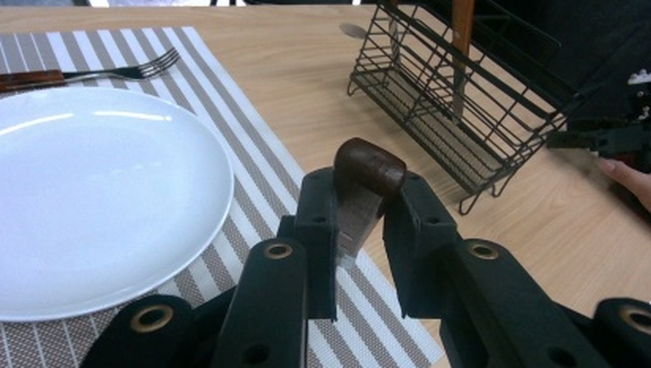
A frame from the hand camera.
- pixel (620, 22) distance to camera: 1055 mm
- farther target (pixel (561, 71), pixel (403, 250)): pixel (561, 71)
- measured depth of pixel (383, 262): 282 mm
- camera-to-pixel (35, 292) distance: 196 mm
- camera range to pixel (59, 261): 216 mm
